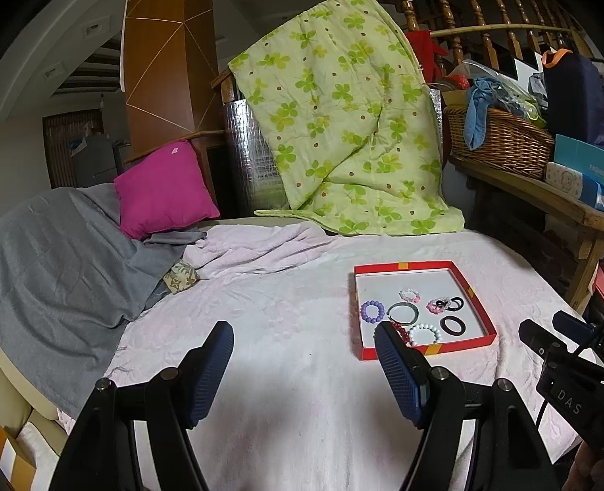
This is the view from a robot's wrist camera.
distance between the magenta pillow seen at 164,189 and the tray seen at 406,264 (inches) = 33
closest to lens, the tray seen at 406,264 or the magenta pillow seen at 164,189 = tray
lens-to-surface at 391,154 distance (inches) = 39
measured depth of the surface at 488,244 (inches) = 26
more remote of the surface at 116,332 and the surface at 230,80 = surface at 230,80
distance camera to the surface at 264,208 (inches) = 47
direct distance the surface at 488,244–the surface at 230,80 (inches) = 52
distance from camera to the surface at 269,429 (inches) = 11
